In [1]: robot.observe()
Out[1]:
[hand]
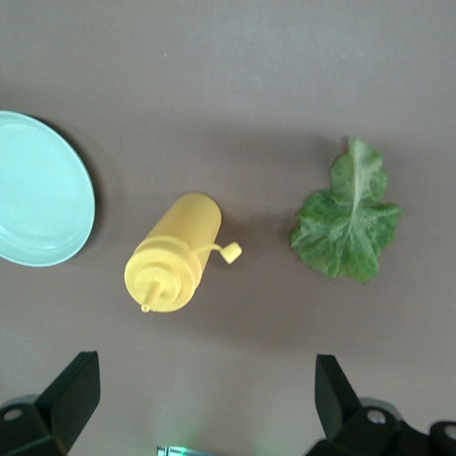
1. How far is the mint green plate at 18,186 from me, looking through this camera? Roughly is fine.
~19 inches.
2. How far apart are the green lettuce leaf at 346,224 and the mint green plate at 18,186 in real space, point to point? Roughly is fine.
~16 inches.
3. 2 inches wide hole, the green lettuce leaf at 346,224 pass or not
No.
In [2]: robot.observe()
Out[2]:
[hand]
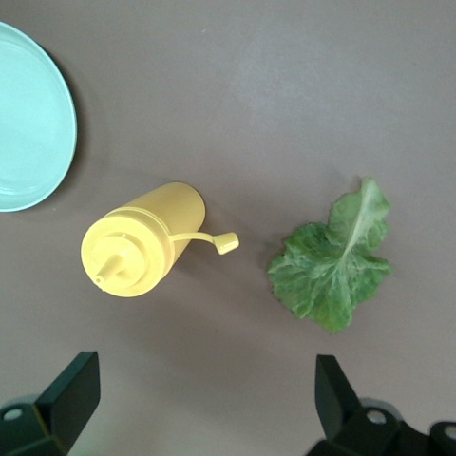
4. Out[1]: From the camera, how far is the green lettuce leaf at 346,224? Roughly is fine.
~17 inches.
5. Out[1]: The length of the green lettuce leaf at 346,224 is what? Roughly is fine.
~6 inches.
